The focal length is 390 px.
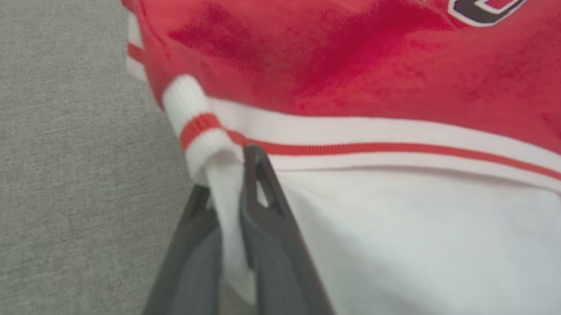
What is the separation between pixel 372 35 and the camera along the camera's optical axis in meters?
0.138

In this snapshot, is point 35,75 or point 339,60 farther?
point 35,75

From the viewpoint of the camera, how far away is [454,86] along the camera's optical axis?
138mm

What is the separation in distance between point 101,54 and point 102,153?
0.068 meters

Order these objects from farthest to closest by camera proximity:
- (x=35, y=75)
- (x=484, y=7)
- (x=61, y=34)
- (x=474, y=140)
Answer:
(x=61, y=34) > (x=35, y=75) > (x=484, y=7) > (x=474, y=140)

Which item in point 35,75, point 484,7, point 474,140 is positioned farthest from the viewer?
point 35,75

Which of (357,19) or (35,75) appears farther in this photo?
(35,75)

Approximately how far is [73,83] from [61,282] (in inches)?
3.99

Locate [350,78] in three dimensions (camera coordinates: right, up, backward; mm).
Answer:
(25, 28, -139)

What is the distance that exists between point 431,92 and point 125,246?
4.84 inches

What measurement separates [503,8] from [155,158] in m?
0.154

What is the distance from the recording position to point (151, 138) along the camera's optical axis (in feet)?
0.555

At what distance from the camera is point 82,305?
13.0cm

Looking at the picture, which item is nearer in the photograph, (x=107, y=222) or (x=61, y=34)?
(x=107, y=222)

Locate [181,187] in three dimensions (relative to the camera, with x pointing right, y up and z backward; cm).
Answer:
(-4.1, -1.2, -15.8)

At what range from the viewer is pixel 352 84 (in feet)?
0.452

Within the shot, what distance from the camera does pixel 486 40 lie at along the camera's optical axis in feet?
0.468

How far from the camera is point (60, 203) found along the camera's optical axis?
149 millimetres

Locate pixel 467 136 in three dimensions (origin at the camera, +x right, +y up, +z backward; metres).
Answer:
(0.060, 0.007, -0.131)

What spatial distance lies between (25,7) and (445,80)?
0.809 ft

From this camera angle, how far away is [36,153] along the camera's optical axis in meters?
0.160

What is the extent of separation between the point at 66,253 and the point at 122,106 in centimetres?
7.2

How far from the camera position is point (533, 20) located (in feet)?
0.468
